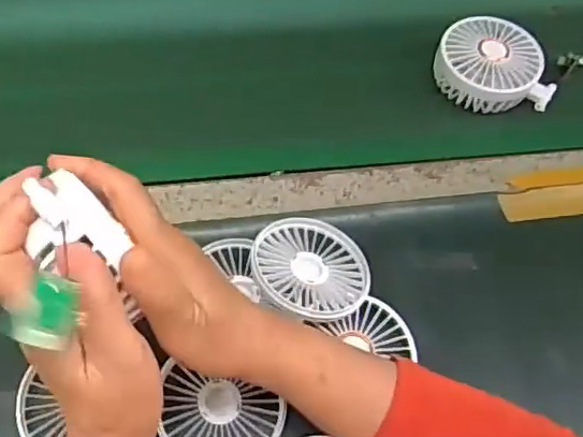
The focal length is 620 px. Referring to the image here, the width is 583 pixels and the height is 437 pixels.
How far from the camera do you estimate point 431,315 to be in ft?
1.605

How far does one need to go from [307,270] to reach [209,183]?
112 millimetres

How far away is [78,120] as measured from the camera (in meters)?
0.735

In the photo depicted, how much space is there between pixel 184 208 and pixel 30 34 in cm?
36.7

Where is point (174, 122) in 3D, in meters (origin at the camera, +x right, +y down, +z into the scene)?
(-0.141, -0.115, 0.730)

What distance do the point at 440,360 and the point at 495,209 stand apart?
132 millimetres

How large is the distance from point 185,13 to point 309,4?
154mm

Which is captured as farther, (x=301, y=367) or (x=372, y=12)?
(x=372, y=12)

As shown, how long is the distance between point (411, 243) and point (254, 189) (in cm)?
13.1

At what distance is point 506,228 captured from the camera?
20.36 inches

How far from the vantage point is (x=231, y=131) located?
71.1cm

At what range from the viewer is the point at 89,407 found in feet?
0.943

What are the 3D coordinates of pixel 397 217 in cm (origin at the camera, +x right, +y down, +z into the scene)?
(8.3, -0.2, 51.1)

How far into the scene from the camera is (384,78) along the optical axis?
607 mm

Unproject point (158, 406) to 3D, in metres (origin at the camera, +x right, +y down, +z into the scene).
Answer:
(-0.067, 0.093, 0.313)

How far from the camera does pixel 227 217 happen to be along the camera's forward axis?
19.90 inches

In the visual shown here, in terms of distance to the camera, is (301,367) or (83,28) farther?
(83,28)

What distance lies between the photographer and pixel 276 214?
50.5 centimetres

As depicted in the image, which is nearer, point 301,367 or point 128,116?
point 301,367

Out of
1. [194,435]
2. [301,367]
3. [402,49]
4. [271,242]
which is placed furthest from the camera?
[402,49]

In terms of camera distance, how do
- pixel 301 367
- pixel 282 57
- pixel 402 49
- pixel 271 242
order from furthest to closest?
pixel 282 57, pixel 402 49, pixel 271 242, pixel 301 367

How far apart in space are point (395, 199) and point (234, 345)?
0.242 metres

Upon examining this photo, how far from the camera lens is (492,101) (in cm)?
56.1
